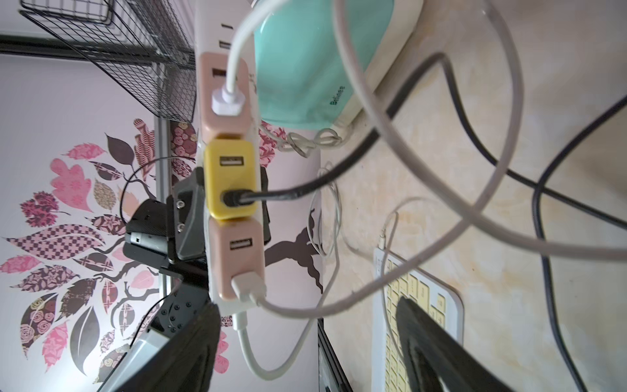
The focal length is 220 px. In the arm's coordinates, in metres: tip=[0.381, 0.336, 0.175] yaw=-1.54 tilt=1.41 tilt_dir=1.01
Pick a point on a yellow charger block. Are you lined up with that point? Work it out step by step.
Yellow charger block: at (229, 154)
Going straight down, the gripper lands at: (582, 292)
Error right in the picture: about -0.026 m
Error up in the picture: about 0.070 m
Picture right, in the arm's axes = (cos(yaw), sin(yaw)) = (cos(-1.54), sin(-1.54)) = (0.031, -1.000)
Picture up, in the arm's axes = (-sin(yaw), cos(yaw)) = (1.000, 0.031)
Move = error right * picture right + error up * picture up = -0.026 * (0.031, -1.000) + 0.070 * (1.000, 0.031) = (0.069, 0.028) m
Goal = tip + move = (0.381, 0.336) + (0.069, 0.028) = (0.450, 0.364) m
Distance to move = sqrt(0.069^2 + 0.028^2) = 0.074 m
Lined up (within 0.02 m)? 0.074 >= 0.02, so no
